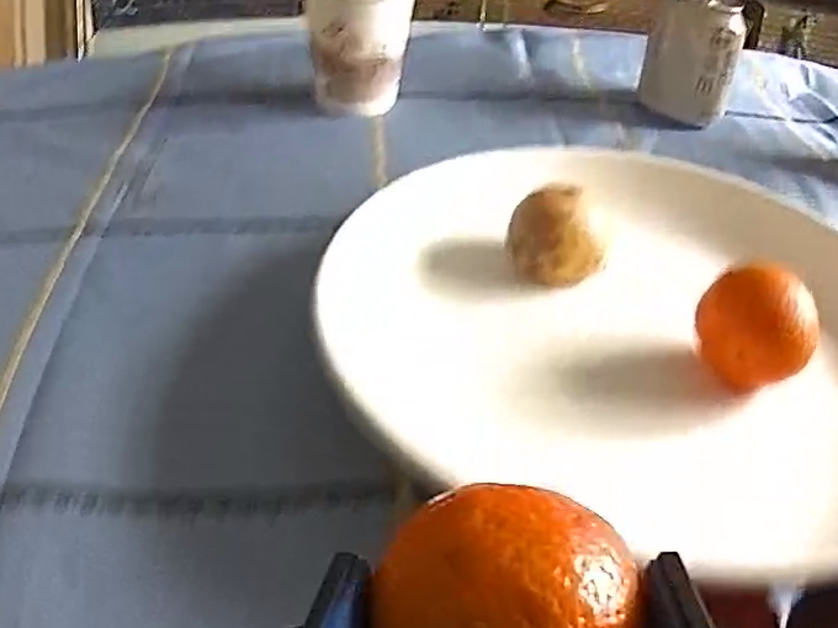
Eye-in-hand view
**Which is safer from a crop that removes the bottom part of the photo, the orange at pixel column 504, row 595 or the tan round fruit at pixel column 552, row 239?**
the tan round fruit

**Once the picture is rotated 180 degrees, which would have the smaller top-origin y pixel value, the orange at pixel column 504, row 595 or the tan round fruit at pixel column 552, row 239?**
the orange

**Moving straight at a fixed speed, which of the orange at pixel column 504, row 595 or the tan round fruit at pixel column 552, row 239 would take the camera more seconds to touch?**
the tan round fruit

